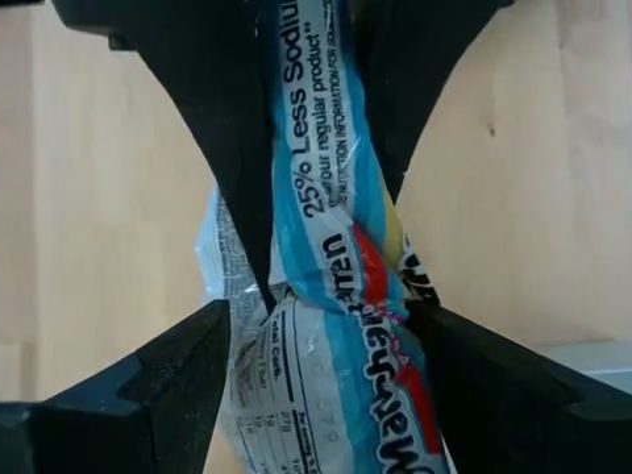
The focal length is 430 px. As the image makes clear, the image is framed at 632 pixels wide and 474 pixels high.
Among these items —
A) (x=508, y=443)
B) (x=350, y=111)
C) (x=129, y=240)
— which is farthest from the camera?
(x=129, y=240)

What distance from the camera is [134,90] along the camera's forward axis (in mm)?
298

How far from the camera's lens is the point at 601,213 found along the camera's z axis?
11.92 inches

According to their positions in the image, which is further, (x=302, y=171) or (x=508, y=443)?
(x=302, y=171)

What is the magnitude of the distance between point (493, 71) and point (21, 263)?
0.361 metres

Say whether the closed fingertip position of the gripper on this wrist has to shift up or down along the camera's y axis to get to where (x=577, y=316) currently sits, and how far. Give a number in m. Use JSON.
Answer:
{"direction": "down", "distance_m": 0.033}

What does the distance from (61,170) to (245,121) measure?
0.871 ft

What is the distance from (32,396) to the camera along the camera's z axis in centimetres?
28.5

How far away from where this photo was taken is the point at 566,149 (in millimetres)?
304

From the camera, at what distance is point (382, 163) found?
99 millimetres

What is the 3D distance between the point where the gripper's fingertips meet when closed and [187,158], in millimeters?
222

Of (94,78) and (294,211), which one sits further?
(94,78)

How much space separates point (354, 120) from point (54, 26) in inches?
12.44

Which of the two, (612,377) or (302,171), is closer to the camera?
(302,171)

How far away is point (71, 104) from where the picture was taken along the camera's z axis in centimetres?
29.6

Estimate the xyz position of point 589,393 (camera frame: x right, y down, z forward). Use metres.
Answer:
(0.039, 0.023, 0.064)

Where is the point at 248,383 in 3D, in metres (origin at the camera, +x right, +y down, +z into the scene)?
(-0.017, 0.036, 0.103)

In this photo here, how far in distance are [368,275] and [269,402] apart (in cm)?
3.8

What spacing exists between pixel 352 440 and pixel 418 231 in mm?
219

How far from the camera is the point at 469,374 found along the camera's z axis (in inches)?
3.23

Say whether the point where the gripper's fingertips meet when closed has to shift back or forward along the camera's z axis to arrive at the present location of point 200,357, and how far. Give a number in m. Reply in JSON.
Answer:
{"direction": "back", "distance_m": 0.032}

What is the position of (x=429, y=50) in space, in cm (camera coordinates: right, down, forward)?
(2.3, -3.9, 9.1)

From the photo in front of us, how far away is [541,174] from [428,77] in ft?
0.804

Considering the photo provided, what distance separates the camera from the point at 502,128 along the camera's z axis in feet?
0.994

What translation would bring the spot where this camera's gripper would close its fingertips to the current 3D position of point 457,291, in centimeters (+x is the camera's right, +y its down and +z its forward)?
(9.4, 1.7, 18.8)

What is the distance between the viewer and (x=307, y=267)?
9.6cm

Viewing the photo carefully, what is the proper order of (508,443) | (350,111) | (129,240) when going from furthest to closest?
(129,240) → (350,111) → (508,443)
